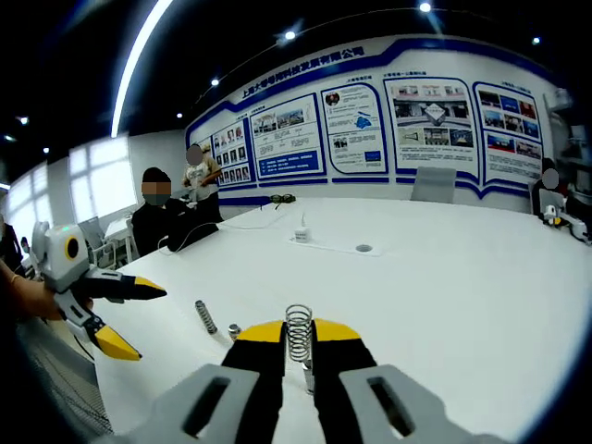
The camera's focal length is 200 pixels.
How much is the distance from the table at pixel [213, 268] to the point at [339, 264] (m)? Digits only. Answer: 0.31
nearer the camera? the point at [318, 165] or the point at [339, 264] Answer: point at [339, 264]
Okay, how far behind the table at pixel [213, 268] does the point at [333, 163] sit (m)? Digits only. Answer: 1.78
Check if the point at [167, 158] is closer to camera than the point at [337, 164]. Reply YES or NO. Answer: NO.
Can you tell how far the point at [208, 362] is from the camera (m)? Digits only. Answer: 0.19
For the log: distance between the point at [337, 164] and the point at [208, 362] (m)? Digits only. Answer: 2.31
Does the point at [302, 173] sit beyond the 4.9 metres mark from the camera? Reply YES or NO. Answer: NO.
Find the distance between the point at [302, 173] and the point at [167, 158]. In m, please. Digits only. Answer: 3.56
